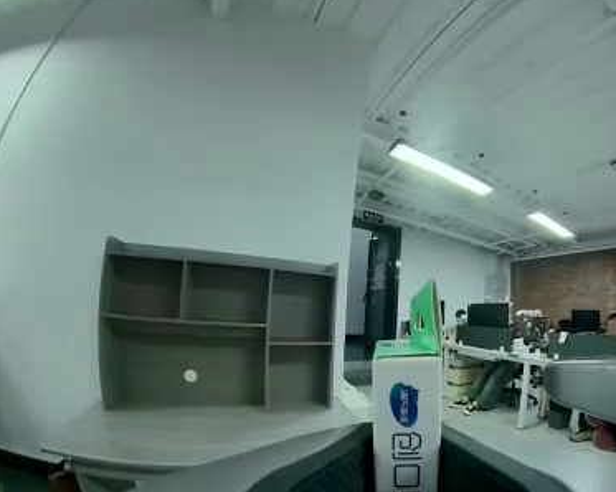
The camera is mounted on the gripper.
What is the direct line distance between the spot at (289,372) and the box @ (407,469)? [cm] Answer in a sentence.
=> Measured point to point, the spot at (289,372) and the box @ (407,469) are 104.6 cm apart.
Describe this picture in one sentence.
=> An office with a grey desk and empty shelf unit against a white wall, a green and white box standing in the foreground, and people sitting at desks in the background.
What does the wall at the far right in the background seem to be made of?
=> Reddish-brown brick
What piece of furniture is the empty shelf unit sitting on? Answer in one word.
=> Desk
Checking: how far is the box @ (407,469) from my camera right now? [cm] Answer in a sentence.
=> Relative to the camera, the box @ (407,469) sits at a depth of 6.5 cm.
